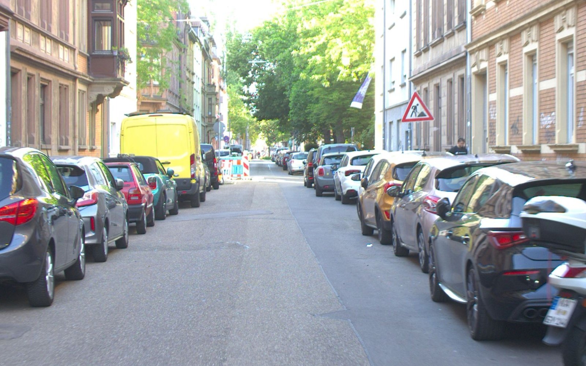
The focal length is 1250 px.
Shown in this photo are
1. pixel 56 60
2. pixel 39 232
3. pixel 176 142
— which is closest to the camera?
pixel 39 232

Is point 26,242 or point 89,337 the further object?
point 26,242

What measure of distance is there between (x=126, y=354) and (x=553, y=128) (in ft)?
56.4

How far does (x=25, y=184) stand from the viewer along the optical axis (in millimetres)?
11972

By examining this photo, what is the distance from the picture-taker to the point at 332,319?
11.8 meters

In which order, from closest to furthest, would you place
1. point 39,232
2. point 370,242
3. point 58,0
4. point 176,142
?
point 39,232 < point 370,242 < point 176,142 < point 58,0

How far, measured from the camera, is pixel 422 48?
4719cm

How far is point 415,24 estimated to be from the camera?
1976 inches

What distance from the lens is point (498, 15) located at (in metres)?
31.6

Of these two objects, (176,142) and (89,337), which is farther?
(176,142)

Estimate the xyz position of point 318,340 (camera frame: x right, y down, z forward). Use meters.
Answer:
(0.21, 1.30, 10.39)

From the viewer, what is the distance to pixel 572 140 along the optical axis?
23.9 metres

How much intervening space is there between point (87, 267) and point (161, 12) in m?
55.1

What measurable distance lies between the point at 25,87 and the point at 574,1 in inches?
627

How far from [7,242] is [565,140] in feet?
49.2

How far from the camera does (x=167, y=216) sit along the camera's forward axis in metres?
25.5

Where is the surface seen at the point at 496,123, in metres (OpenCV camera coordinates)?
(5.45, -1.60, 33.60)

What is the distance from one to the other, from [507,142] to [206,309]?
62.2 feet

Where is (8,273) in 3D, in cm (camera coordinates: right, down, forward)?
(-265, 84, 1165)

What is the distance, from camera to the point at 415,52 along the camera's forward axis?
5124 centimetres

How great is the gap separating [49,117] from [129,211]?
58.6ft

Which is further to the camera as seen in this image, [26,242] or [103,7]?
[103,7]

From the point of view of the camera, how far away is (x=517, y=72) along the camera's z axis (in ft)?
98.5
